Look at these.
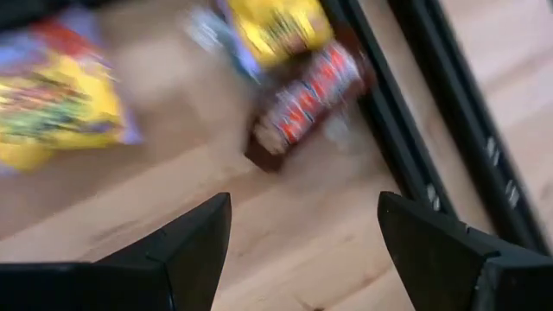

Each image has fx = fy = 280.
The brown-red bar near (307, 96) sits 6.1 inches from the camera.
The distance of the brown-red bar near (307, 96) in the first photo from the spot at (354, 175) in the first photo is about 2.7 inches.
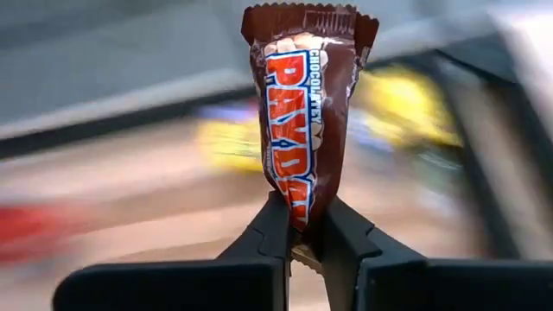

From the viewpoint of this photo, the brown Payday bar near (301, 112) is 3.3 inches away.
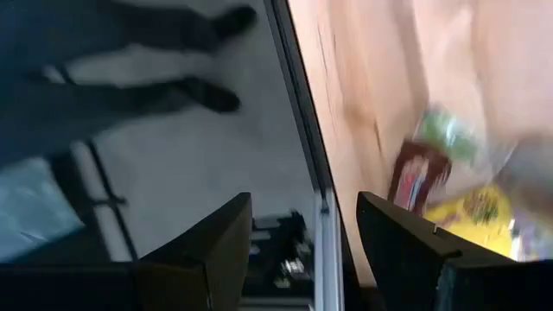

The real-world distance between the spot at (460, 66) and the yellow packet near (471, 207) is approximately 4.4 inches.
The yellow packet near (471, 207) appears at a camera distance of 8.9 inches.
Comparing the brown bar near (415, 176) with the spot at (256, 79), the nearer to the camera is the brown bar near (415, 176).
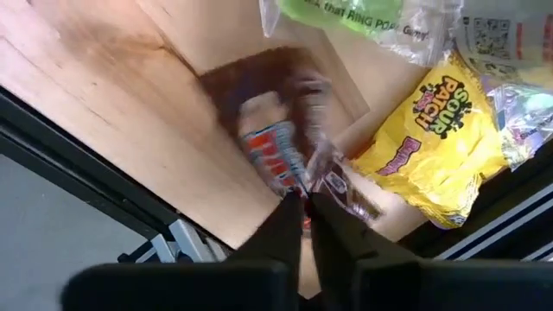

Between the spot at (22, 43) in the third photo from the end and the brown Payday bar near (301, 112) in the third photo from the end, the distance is 20.0 inches.
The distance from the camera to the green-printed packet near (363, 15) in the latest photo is 3.6 inches.
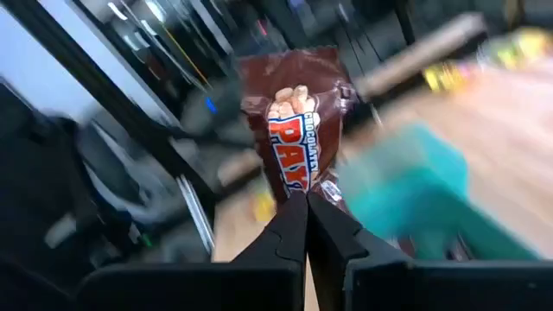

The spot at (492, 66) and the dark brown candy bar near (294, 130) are 23.3 inches apart.
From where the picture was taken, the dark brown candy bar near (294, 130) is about 4.4 inches away.
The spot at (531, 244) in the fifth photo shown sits 11.2 inches from the camera.
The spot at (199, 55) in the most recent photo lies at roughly 112.2 inches from the camera.
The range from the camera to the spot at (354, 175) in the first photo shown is 7.5 inches.
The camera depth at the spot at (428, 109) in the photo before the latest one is 4.6 inches.
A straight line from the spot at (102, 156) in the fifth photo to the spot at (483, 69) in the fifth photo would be 72.0 inches long.
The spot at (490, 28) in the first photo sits 8.0 inches from the camera.
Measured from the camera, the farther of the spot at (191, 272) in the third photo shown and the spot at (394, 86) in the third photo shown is the spot at (394, 86) in the third photo shown.
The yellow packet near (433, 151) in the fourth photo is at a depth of 4.8 inches.
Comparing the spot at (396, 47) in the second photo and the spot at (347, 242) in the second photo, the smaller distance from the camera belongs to the spot at (347, 242) in the second photo.
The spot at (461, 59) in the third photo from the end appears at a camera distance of 8.4 inches.
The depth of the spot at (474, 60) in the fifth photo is 22.4 inches.
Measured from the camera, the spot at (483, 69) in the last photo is 21.0 inches away.
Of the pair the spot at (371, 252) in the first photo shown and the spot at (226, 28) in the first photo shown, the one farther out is the spot at (371, 252) in the first photo shown.
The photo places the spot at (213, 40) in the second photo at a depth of 13.1 inches.
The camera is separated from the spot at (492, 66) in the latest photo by 20.7 inches.
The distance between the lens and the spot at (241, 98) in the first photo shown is 7.0 inches.
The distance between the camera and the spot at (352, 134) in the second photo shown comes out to 10.3 inches.
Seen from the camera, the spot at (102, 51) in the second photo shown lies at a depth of 14.4 inches.
